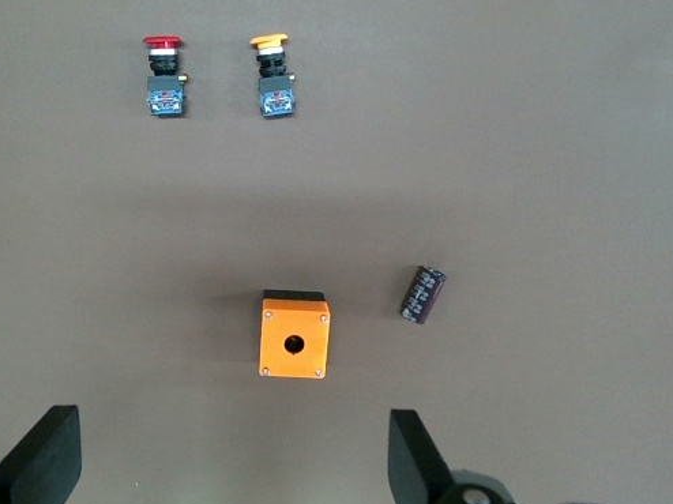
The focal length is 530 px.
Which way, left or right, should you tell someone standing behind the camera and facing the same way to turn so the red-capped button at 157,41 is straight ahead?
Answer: left
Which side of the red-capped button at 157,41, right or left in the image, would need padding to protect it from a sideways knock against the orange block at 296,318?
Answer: right
